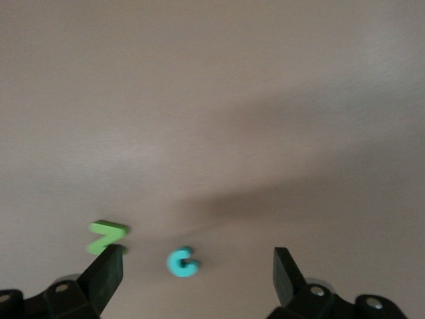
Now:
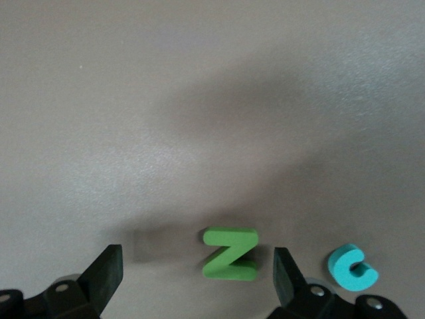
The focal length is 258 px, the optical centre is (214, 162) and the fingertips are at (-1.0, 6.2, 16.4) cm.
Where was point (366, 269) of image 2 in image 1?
[188, 264]
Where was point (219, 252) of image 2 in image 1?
[99, 238]
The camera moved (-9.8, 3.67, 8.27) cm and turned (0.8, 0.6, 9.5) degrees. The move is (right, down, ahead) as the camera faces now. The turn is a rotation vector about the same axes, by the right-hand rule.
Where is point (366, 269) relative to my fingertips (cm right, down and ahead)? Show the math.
Match in image 1: (188, 264)
Lens distortion: small
Without the rotation = (188, 264) rotated by (-0.8, -0.6, -9.5) degrees = (203, 271)
Shift in x = 203 - 366 = -163 px
Pixels from centre = 203 - 214 = -11 px
Depth = (focal length * move right - pixels from centre * move ahead) / shift = (258 * (-9.8) - (-11) * 8.27) / (-163) = (-2528.4 - (-90.97)) / (-163) = -2437.43 / (-163) = 15.0 cm
Right of the camera ≈ 9.0 cm
Down from the camera ≈ 6.3 cm
From the fingertips = (right, down, depth) - fingertips = (9.0, 6.3, 15.0) - (-1.0, 6.2, 16.4) = (10.0, 0.1, -1.4) cm
Between the fingers? no
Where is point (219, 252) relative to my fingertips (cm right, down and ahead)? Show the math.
Match in image 1: (99, 238)
Lens distortion: small
Without the rotation = (99, 238) rotated by (-0.8, -0.6, -9.5) degrees = (110, 261)
Shift in x = 110 - 219 = -109 px
Pixels from centre = 110 - 214 = -104 px
Depth = (focal length * move right - pixels from centre * move ahead) / shift = (258 * (-9.8) - (-104) * 8.27) / (-109) = (-2528.4 - (-860.08)) / (-109) = -1668.32 / (-109) = 15.3 cm
Right of the camera = (x - centre x) * depth / focal length = (219 - 214) * 15.3 / 258 = 0.3 cm
Down from the camera = (y - centre y) * depth / focal length = (252 - 162) * 15.3 / 258 = 5.3 cm
From the fingertips = (right, down, depth) - fingertips = (0.3, 5.3, 15.3) - (-1.0, 6.2, 16.4) = (1.3, -0.9, -1.1) cm
Between the fingers? yes
